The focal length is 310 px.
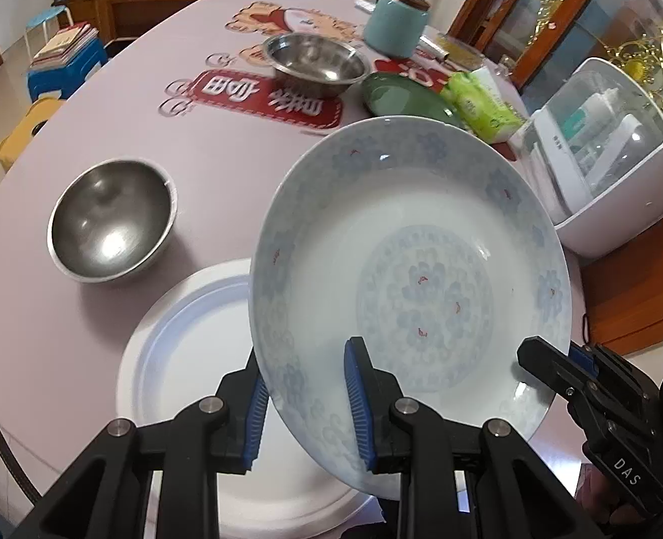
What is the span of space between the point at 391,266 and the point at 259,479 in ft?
0.645

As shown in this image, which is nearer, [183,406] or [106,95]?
[183,406]

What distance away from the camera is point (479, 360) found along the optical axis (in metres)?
0.156

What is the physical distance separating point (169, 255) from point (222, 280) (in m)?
0.060

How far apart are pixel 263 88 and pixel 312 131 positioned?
0.108m

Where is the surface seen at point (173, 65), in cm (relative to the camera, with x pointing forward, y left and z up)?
(35.5, 23.8, 31.9)

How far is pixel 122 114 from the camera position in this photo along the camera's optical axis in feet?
0.977

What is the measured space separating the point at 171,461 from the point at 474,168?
0.189 m

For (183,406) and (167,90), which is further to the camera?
(167,90)

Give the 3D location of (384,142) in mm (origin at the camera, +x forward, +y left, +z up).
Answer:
(143, -27, 63)

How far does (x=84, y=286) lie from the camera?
0.216 meters

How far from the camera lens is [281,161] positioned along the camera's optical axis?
0.328m

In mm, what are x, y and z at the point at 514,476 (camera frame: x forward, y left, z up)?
(52, -45, -49)

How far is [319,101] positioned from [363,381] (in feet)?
1.322

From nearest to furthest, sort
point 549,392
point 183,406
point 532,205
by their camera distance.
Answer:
point 549,392
point 532,205
point 183,406

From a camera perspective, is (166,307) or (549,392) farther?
(166,307)

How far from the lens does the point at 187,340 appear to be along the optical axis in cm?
23.0

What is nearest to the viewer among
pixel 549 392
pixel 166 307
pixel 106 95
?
pixel 549 392

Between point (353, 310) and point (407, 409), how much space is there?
67 mm

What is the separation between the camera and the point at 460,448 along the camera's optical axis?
0.226 feet

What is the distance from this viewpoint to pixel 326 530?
0.633ft

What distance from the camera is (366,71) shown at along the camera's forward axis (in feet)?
1.283

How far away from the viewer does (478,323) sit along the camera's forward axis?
0.162 meters
